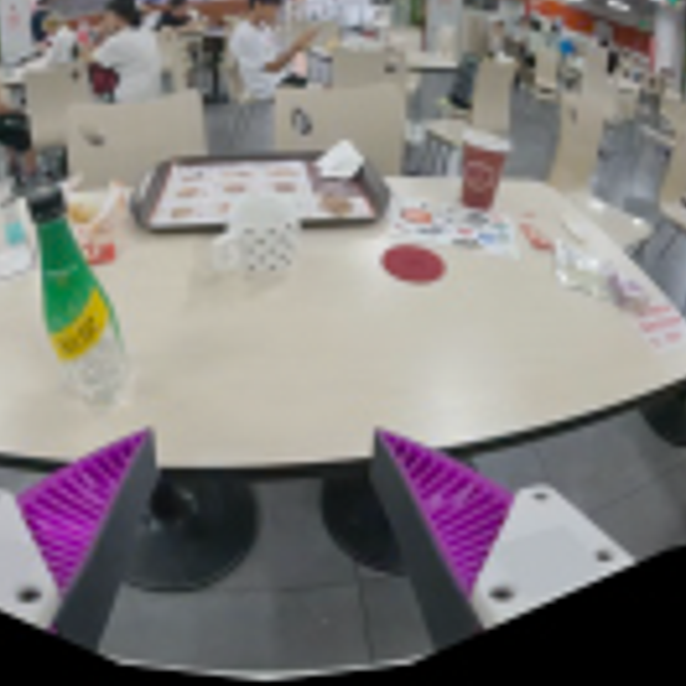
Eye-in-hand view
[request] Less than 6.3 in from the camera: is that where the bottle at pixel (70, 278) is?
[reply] No.
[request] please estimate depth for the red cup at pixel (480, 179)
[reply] About 28.9 in.
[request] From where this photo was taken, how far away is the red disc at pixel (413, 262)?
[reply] About 24.7 in.
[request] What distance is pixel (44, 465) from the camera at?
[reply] About 13.5 in.
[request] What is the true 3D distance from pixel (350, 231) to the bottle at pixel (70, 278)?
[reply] About 17.6 in.
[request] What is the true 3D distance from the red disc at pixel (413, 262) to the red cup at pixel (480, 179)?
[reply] About 9.7 in.
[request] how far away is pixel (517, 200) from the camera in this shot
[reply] About 32.5 in.
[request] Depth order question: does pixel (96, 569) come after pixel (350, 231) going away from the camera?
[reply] No.
